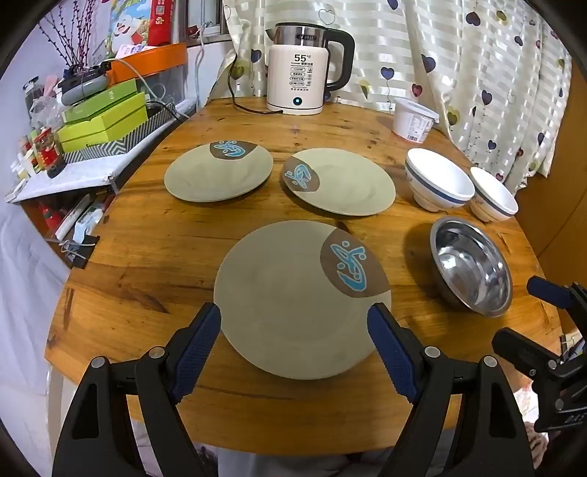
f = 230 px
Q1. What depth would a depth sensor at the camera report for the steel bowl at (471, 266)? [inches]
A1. 8.4 inches

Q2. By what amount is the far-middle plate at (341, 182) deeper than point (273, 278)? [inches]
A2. 3.6 inches

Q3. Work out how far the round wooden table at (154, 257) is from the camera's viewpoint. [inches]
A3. 8.1 inches

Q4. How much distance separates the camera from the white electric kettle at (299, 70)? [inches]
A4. 15.2 inches

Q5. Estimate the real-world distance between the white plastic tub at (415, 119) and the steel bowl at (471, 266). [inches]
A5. 14.2 inches

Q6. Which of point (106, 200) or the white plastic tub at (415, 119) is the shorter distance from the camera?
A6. the white plastic tub at (415, 119)

